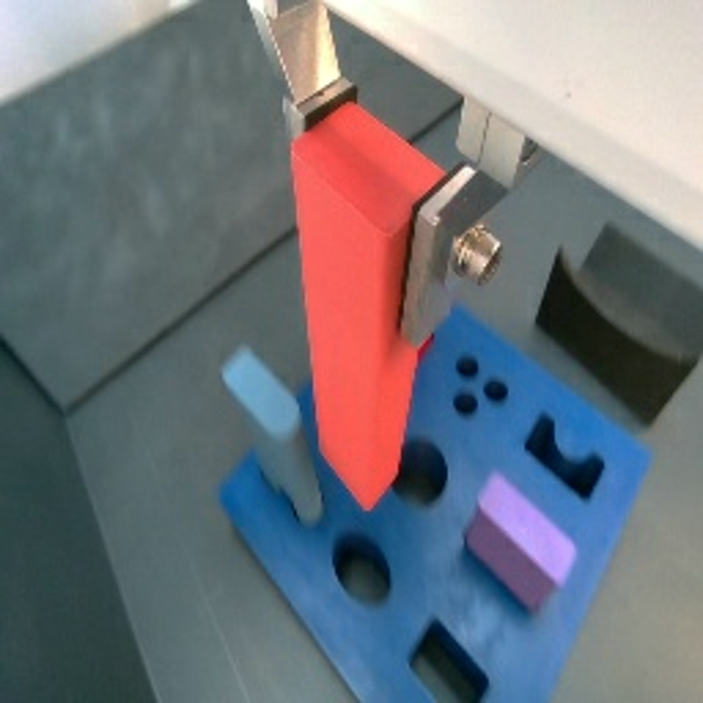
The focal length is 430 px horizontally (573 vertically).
Give me the range from the camera to pixel 28,34. [cm]
71.2
checking depth order, pixel 627,503 or pixel 547,218 nearer the camera?
pixel 627,503
Estimate the camera's range to pixel 144,229. [cm]
44.4
Tell me how far into the scene pixel 262,229 sits, measured from the camera. [cm]
49.7
How far is pixel 163,190 from me, looking through this camera? [cm]
44.9
Quick one: depth of pixel 182,550? [cm]
35.7
How long would a straight line from pixel 28,34 to pixel 163,190 be? [cm]
50.6
distance pixel 144,229 and pixel 182,550
[cm]
24.8
